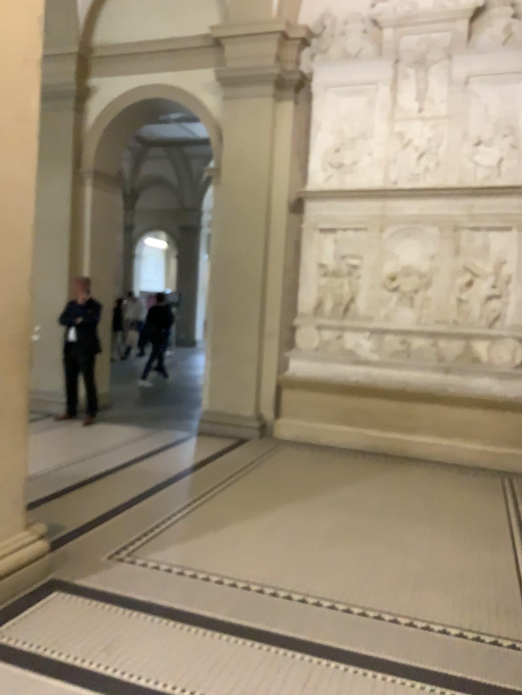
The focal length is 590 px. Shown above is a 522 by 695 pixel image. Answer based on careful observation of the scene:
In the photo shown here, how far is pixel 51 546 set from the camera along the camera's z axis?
3.47 meters

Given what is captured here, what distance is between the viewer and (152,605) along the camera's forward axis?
2945 millimetres

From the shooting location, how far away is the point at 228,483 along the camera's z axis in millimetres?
4980

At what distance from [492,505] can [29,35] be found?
4.59 m

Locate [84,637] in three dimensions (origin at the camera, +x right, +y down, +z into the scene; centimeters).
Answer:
(-80, 132, 266)

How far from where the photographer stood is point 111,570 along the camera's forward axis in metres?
3.32

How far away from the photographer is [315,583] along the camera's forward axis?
10.8 ft

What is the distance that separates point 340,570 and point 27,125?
9.78 ft

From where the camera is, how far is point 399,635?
2.82 m

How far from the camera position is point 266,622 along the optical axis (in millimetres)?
2879

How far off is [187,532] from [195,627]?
45.6 inches

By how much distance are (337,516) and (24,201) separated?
3001mm

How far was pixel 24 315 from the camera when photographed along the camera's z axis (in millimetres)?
3113

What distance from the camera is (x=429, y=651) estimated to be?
2705 millimetres

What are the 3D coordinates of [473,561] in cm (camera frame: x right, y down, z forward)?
(133, 137, 371)

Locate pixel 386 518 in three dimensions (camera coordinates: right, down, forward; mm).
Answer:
(919, 1285, 4359)
